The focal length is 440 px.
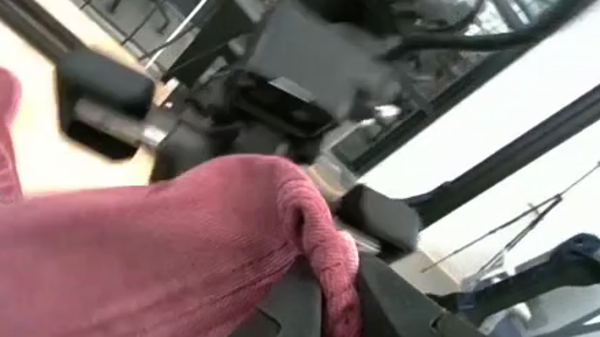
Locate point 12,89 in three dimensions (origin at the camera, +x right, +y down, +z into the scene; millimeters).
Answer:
(-343, -95, 516)

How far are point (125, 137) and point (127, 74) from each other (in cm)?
3.3

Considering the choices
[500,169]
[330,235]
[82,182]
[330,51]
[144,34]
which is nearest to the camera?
[330,235]

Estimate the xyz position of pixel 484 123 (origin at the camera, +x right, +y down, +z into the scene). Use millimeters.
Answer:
(1311, -317, 3236)

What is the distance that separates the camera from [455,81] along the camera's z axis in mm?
3503

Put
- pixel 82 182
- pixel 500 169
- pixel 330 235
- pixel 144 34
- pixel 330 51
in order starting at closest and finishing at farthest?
pixel 330 235, pixel 330 51, pixel 82 182, pixel 500 169, pixel 144 34

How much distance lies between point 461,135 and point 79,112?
3.383 m

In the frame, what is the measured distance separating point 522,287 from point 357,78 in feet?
2.313

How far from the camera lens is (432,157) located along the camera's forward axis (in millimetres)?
3438

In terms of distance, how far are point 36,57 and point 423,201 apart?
622 mm

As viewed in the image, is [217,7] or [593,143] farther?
[593,143]

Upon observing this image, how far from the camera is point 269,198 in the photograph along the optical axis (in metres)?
0.105

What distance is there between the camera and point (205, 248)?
10.7 cm

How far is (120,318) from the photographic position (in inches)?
4.23

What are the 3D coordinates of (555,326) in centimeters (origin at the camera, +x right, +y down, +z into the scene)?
(123.0, 76.6, 213.1)

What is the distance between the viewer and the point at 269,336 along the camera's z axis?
63mm

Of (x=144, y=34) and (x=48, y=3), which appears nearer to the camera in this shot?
(x=48, y=3)

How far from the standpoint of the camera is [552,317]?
2.154 m

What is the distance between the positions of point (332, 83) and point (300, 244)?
11.0 cm

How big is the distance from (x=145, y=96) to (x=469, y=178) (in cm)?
58.7

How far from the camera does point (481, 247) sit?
3.193 metres

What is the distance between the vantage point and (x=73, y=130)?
0.734 feet

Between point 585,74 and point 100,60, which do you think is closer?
point 100,60
